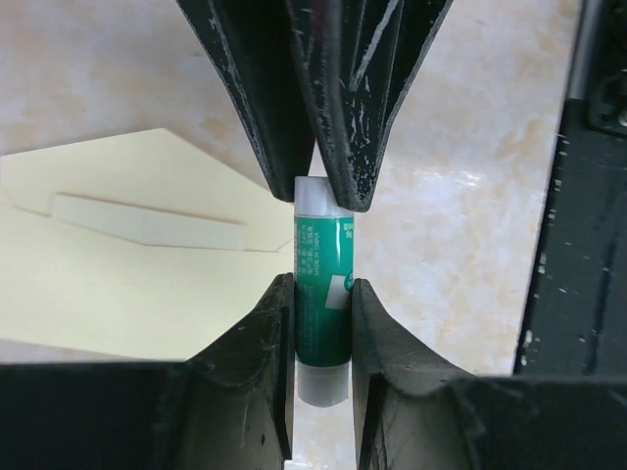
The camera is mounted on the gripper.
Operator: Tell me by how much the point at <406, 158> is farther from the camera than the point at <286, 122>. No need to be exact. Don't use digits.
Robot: twenty-one centimetres
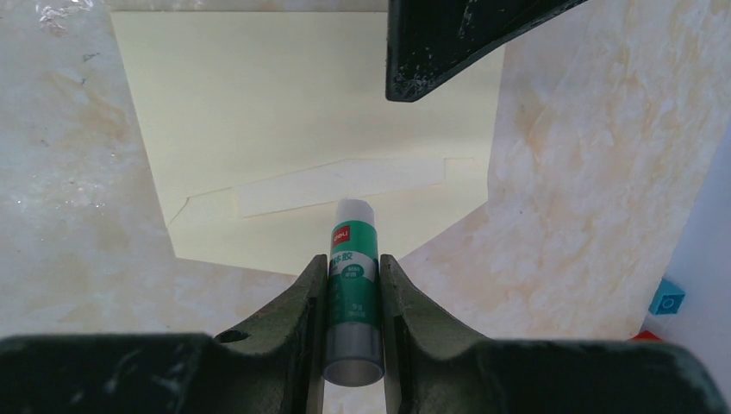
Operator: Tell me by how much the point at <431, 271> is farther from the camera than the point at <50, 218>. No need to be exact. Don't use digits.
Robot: eleven centimetres
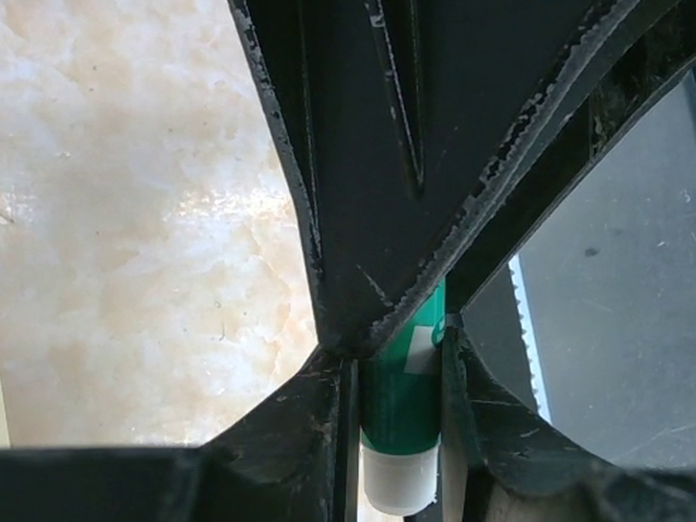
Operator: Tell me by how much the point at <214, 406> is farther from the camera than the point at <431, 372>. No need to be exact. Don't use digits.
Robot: twenty centimetres
